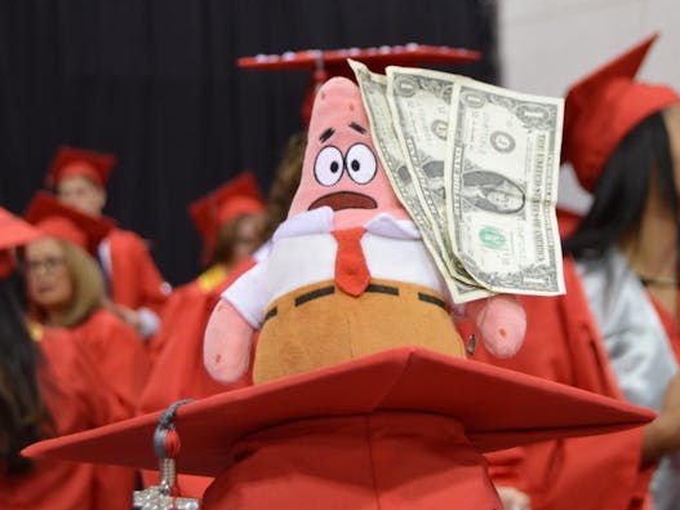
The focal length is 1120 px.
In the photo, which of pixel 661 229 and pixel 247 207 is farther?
pixel 247 207

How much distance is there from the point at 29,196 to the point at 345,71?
5381 millimetres

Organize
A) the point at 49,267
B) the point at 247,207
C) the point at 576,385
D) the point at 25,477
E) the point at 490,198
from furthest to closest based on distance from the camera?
the point at 247,207
the point at 49,267
the point at 25,477
the point at 576,385
the point at 490,198

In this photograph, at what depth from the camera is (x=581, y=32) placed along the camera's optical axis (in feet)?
26.5

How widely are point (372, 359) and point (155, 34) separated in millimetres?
6628

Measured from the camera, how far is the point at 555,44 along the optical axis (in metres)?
8.28

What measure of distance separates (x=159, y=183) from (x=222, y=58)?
990 mm

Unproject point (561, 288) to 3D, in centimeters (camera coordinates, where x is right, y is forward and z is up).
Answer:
(29, 148, -4)

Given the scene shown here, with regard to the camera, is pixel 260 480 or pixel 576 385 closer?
pixel 260 480

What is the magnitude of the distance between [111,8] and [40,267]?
3.34 meters

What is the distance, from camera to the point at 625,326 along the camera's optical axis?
2.31 metres

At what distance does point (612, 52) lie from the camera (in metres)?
7.88

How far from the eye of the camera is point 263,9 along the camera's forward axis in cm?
798

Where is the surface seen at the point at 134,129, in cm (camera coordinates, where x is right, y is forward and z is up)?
(-135, 745, 82)

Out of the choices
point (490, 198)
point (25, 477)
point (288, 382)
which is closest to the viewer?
point (288, 382)

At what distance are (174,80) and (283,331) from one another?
6.31 meters

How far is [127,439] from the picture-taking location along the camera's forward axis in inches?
56.3

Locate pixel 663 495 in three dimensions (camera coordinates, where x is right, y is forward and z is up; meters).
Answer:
(0.64, 2.20, -0.47)

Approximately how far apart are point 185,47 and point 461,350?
252 inches

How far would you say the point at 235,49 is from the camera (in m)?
7.82

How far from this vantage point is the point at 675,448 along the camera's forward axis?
7.06 feet

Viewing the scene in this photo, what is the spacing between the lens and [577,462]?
7.02 feet

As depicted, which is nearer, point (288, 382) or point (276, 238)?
point (288, 382)
